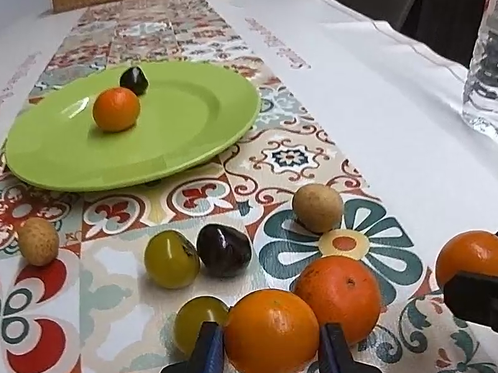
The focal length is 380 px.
breadth of the dark fruit near column 224, row 249: 3 centimeters
required jaw opening for the green tomato near column 169, row 255: 3 centimeters
camera range to the green plate: 31 centimeters
depth to the dark fruit near column 224, row 249: 18 centimeters
camera depth of the green tomato near column 169, row 255: 18 centimeters
spatial distance the dark fruit near column 224, row 249 to the green tomato near column 169, row 255: 3 centimeters
